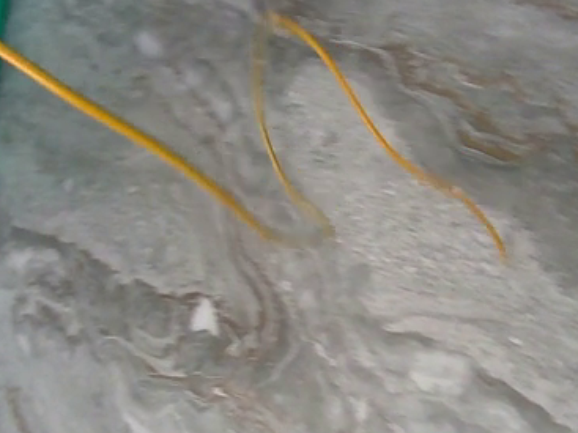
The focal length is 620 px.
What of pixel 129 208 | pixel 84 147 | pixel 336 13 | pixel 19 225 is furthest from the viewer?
pixel 19 225

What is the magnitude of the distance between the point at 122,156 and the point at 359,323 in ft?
0.69

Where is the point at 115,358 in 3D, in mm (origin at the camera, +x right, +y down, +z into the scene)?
(-98, 81, 354)

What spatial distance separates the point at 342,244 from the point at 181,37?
0.582ft

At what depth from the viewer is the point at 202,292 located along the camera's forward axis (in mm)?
309

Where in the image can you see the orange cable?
(370,129)

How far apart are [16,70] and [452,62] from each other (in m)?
0.42

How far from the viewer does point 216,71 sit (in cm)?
33.1

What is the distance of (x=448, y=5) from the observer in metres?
0.23

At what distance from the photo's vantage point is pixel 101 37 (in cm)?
43.0

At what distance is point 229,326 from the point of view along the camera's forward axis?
0.952ft

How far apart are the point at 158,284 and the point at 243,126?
0.322 ft

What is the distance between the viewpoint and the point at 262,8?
12.30 inches

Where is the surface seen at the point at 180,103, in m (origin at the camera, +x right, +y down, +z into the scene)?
(-0.060, -0.062, 0.350)

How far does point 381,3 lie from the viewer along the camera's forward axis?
0.842 feet

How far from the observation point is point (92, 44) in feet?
1.44

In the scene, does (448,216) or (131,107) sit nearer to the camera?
(448,216)

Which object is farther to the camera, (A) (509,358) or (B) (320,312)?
(B) (320,312)
